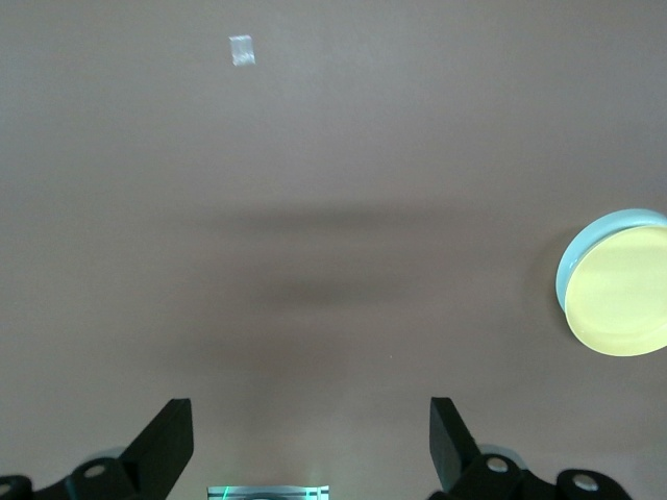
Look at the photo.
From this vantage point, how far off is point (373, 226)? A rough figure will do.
About 53 cm.
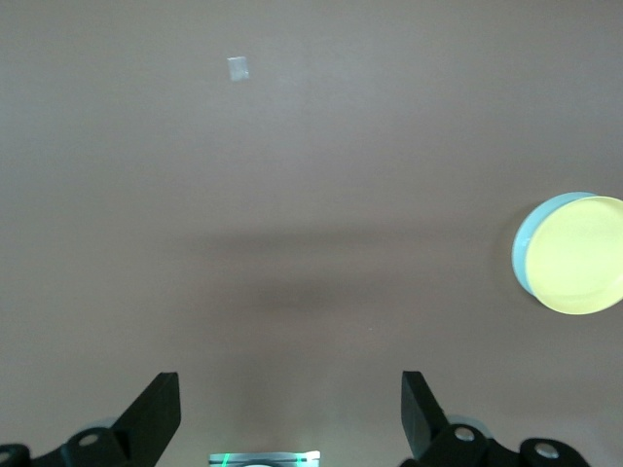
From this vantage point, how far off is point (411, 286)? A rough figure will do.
About 61 cm.
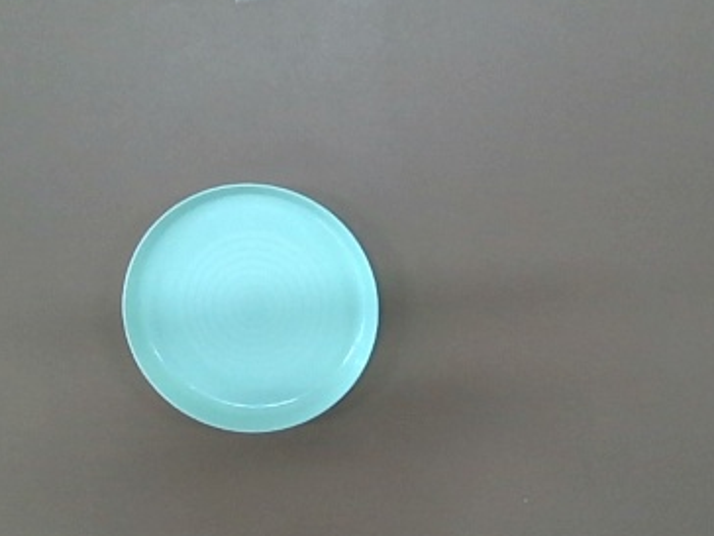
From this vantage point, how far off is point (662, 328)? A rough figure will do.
About 58 cm.
